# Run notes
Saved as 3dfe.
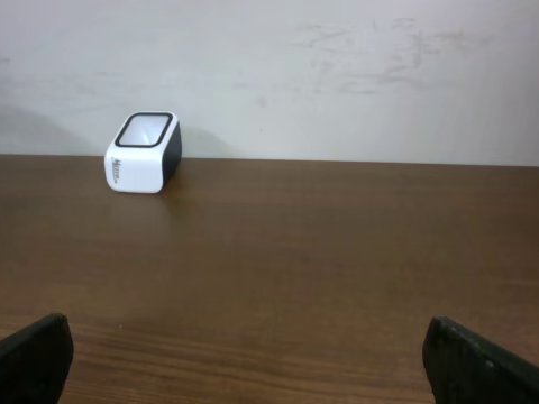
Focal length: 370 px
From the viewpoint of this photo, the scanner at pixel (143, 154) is 0.508 meters away.
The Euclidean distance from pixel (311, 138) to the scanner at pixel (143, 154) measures 0.275 meters.
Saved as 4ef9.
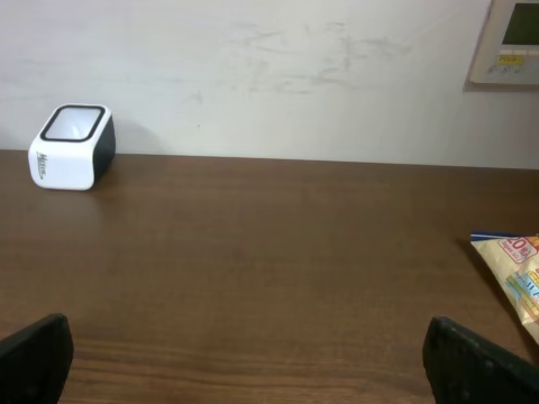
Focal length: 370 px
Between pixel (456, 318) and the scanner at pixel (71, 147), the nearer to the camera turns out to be pixel (456, 318).
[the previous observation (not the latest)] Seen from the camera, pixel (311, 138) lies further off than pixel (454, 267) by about 0.232 meters.
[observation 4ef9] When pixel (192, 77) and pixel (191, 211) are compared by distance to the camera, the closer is pixel (191, 211).
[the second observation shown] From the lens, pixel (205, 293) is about 0.343 meters away.
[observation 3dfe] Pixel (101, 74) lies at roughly 0.594 meters from the camera.
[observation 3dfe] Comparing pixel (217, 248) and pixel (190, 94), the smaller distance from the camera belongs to pixel (217, 248).
